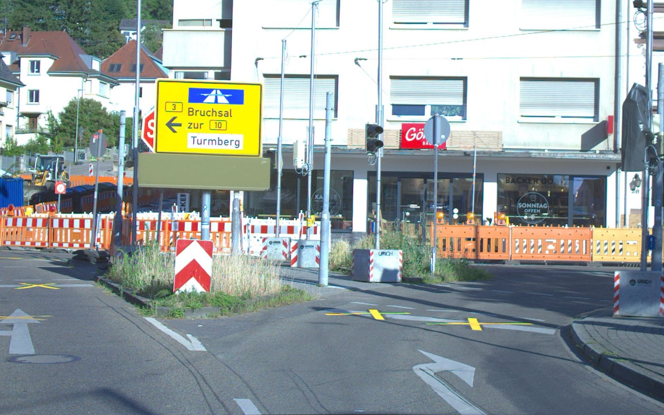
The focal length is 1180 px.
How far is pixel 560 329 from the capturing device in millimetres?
15683

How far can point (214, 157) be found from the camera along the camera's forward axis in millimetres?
18693

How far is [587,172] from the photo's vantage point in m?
37.9

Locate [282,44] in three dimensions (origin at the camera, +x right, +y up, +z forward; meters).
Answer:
(-1.58, 5.22, 39.28)

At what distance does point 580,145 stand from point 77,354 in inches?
1104

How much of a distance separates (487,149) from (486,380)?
2624cm

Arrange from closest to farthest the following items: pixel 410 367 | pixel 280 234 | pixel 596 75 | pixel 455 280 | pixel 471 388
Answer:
pixel 471 388
pixel 410 367
pixel 455 280
pixel 280 234
pixel 596 75

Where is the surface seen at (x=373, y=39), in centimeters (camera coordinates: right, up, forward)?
(144, 532, 3884)

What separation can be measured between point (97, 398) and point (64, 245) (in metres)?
26.7

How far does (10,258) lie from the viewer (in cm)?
2932

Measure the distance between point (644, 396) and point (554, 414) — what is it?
59.4 inches

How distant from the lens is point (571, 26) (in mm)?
38173

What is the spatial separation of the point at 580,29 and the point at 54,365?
2970cm

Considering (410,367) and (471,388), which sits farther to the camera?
(410,367)

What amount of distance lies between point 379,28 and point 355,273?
51.0ft

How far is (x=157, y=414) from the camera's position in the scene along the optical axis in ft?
29.1

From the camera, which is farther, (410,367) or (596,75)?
(596,75)

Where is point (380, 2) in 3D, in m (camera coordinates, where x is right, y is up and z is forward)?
(1.67, 6.52, 38.80)

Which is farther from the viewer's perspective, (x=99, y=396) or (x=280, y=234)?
(x=280, y=234)

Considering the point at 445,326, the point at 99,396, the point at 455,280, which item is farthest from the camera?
the point at 455,280

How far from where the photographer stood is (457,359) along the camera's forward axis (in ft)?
40.1

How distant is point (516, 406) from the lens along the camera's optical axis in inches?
380

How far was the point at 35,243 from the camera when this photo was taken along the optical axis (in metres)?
36.1
